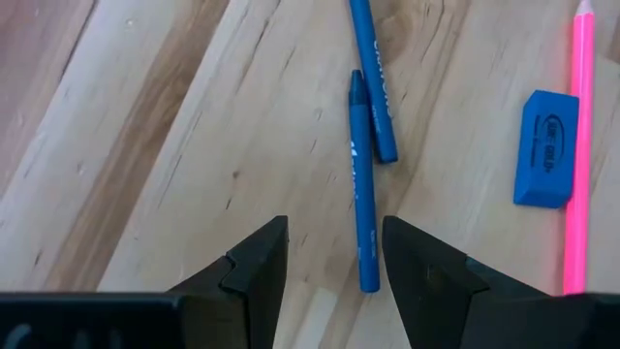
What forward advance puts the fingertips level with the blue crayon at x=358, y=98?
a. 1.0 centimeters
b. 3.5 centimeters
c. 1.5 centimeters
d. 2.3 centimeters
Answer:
b.
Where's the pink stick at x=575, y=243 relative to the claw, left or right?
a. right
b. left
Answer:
a.
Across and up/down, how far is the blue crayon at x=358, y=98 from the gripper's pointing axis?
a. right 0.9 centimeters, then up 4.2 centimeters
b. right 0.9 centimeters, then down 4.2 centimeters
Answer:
a.
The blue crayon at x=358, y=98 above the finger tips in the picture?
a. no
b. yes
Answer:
b.
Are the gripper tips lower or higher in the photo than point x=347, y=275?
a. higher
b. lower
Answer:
a.
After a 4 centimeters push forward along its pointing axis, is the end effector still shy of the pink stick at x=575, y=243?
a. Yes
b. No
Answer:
b.
